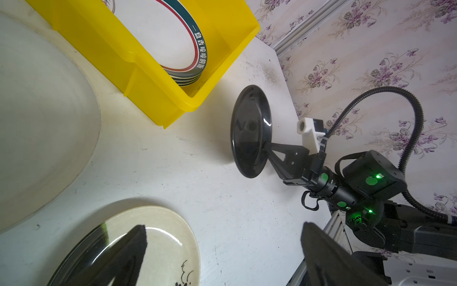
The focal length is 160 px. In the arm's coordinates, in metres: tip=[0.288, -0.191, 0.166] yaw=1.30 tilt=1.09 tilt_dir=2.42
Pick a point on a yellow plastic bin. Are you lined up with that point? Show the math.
Yellow plastic bin: pixel (67, 18)
Going straight down, the gripper lands at: (144, 230)
Offset right in the picture ≈ -0.133 m
Offset up in the picture ≈ 0.196 m
Picture right, in the arm's axes = (cos(yaw), sin(yaw)) = (cos(1.30), sin(1.30)) = (0.267, 0.964)
Picture up, in the arm's axes = (-sin(yaw), cos(yaw)) = (-0.964, 0.267)
Move = offset right × picture right + offset up × picture up = -0.133 × (0.267, 0.964) + 0.196 × (-0.964, 0.267) = (-0.224, -0.076) m
New position = tip + move = (0.288, -0.191) + (-0.224, -0.076) = (0.064, -0.267) m
Length of the move = √((-0.224)² + (-0.076)²) = 0.237 m
Lined up (within 0.02 m)? 0.237 ≥ 0.02, so no
